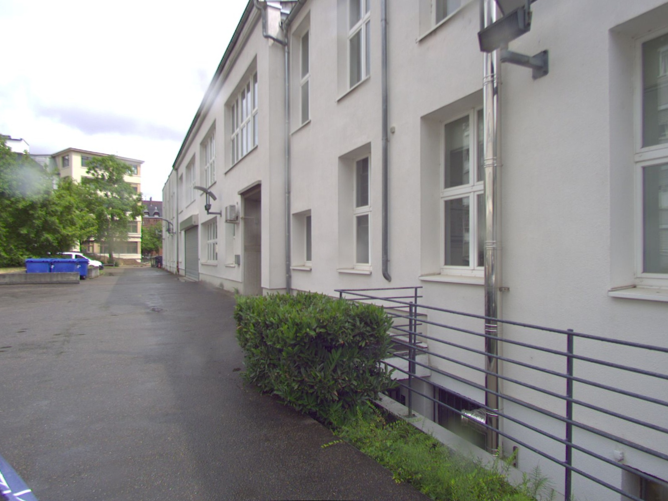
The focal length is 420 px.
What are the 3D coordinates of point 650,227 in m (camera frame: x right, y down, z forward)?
(3.02, -0.21, 4.09)

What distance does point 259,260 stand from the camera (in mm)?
14358

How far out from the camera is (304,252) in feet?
37.9

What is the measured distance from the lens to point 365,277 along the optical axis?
797 cm

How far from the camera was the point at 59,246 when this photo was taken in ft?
98.5

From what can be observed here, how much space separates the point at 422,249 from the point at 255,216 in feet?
29.4

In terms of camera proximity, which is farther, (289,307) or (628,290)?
(289,307)

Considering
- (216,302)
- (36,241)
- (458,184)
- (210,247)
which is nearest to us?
(458,184)

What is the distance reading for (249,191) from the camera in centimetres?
1352

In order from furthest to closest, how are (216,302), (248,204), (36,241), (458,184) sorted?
1. (36,241)
2. (248,204)
3. (216,302)
4. (458,184)

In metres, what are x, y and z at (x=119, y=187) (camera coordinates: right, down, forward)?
(-28.84, -8.23, 54.92)

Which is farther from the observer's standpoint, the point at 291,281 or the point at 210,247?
the point at 210,247

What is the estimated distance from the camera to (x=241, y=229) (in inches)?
561

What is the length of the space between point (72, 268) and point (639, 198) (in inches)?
1063

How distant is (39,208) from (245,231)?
21.1 metres

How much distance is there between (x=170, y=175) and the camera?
1449 inches

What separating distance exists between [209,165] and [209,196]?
212cm

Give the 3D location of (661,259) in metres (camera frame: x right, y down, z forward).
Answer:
(3.32, 0.09, 4.36)

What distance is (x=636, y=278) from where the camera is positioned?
408 centimetres

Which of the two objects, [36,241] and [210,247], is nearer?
[210,247]

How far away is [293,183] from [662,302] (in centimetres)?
894

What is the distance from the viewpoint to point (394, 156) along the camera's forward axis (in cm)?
714

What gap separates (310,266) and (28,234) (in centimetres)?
2435
